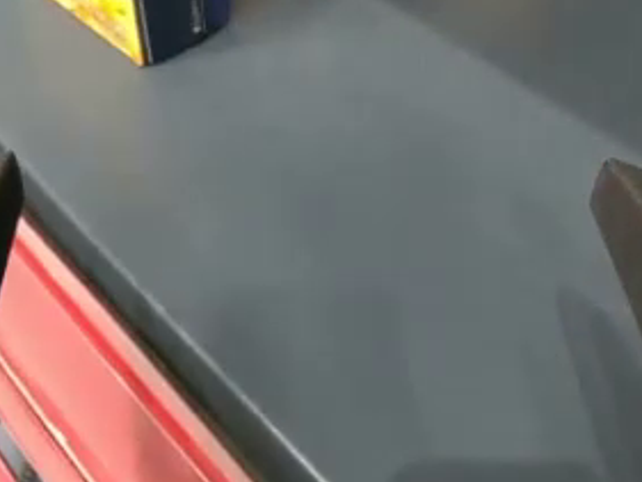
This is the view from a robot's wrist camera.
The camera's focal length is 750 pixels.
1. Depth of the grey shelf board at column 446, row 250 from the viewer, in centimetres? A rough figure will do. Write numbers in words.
Twenty centimetres.
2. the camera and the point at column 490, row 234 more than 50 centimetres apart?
No.
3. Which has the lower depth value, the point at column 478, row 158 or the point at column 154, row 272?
The point at column 154, row 272.
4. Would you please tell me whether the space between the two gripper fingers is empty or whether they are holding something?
The fingers are wide apart and are not holding anything.
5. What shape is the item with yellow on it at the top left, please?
The part in view is box-like, with flat sides and a sharp corner.
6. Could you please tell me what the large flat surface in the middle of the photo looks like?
It is a smooth, plain grey surface with a straight edge.
